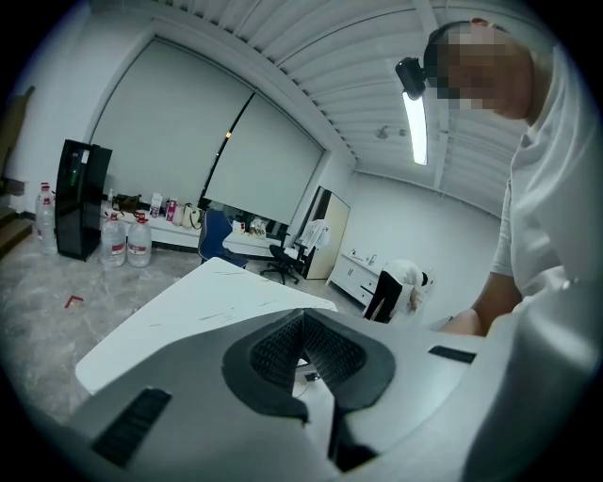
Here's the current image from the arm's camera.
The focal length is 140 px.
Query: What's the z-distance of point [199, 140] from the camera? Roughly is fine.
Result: 57 in
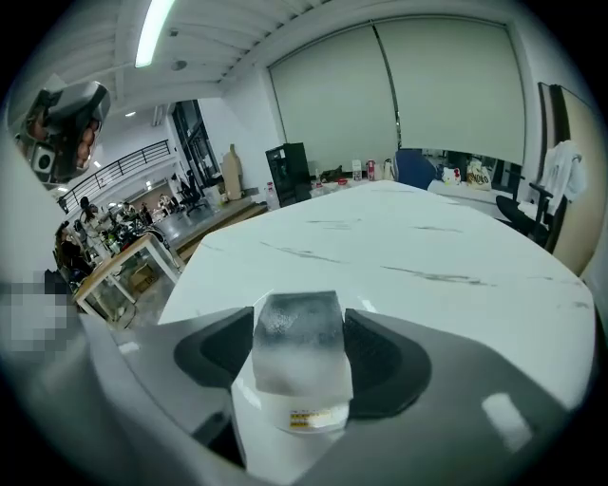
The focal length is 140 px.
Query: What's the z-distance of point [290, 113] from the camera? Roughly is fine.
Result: 78 in
